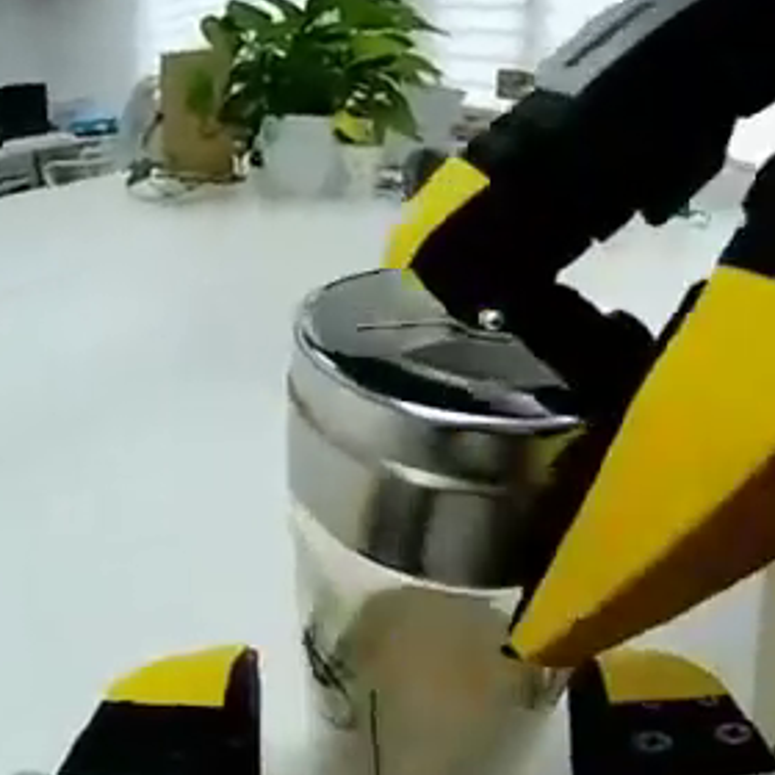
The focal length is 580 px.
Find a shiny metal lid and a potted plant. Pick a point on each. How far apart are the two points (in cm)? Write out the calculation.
Shiny metal lid: at (430, 422), depth ~ 6.6 cm
Potted plant: at (319, 81), depth ~ 76.1 cm
Offset across the image ~ 49.0 cm
Depth offset = 76.1 - 6.6 = 69.5 cm
Straight-line distance = sqrt(offset across the image**2 + depth offset**2) = sqrt(49.0**2 + 69.5**2) = 85.0 cm
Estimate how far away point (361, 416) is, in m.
0.069
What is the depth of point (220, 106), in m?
0.778
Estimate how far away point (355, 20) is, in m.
0.754
